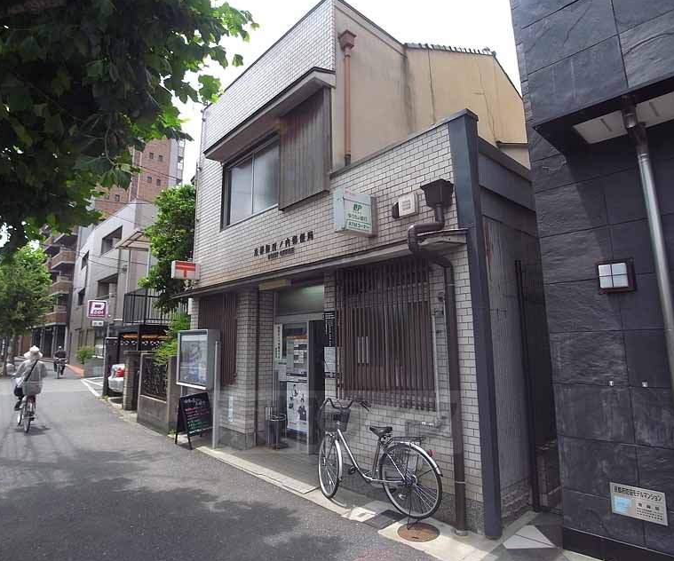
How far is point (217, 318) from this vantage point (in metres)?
8.76

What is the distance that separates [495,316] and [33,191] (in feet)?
18.6

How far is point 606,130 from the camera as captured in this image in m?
3.93

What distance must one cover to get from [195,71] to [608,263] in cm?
523

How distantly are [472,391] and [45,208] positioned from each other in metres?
5.45

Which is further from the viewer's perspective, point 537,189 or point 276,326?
point 276,326

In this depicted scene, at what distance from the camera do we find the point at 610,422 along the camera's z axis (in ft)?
12.5

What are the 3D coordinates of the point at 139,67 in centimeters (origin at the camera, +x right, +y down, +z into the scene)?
(-187, -201, 401)

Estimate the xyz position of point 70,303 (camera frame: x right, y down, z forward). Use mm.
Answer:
(-26867, 2279, 42789)

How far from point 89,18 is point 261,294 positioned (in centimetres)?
514

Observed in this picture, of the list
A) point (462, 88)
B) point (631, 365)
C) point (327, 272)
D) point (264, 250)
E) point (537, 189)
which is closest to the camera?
point (631, 365)

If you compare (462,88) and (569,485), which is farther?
(462,88)

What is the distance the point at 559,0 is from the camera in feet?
14.4

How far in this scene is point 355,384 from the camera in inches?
225

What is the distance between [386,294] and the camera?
5454mm

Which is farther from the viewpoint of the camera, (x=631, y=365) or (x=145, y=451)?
(x=145, y=451)

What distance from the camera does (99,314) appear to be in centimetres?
2394

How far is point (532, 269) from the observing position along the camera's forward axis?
587 cm

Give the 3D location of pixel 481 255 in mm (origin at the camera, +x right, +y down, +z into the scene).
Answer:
(1587, -278, 4657)

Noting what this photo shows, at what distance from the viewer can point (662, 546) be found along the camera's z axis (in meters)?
3.46

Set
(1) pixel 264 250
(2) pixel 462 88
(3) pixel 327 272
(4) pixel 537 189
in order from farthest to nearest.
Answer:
(2) pixel 462 88 → (1) pixel 264 250 → (3) pixel 327 272 → (4) pixel 537 189

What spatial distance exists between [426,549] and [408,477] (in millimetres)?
709

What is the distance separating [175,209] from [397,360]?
395 inches
